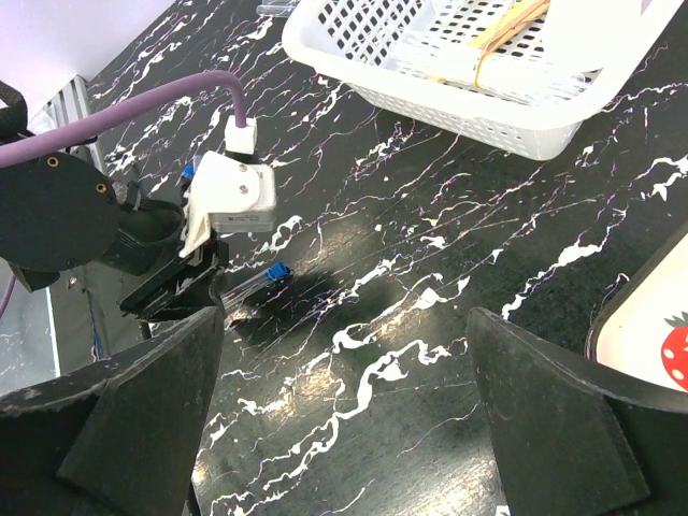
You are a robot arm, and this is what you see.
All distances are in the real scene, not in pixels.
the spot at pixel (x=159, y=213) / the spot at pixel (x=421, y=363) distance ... 9 in
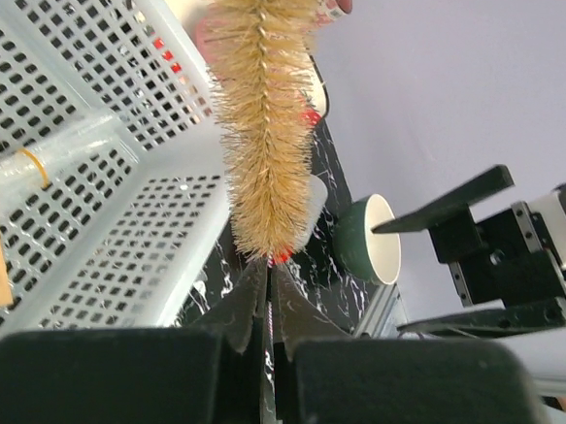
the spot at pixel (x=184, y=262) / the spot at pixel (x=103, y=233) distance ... 4 in
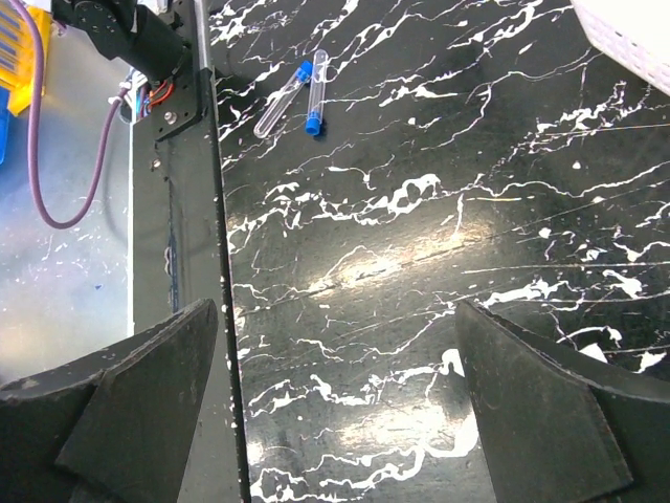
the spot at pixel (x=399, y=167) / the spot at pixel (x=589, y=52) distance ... 6 in
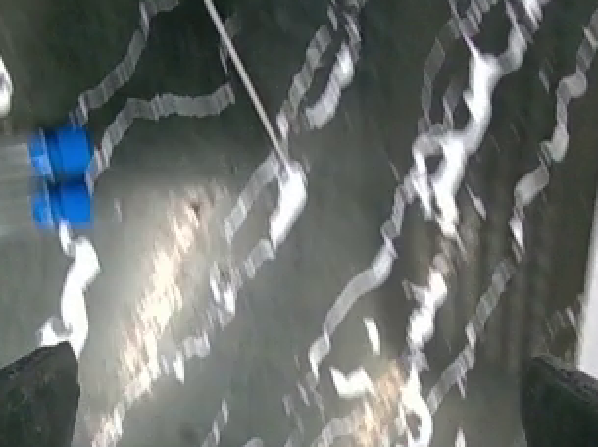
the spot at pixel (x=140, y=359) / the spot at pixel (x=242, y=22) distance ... 5 in
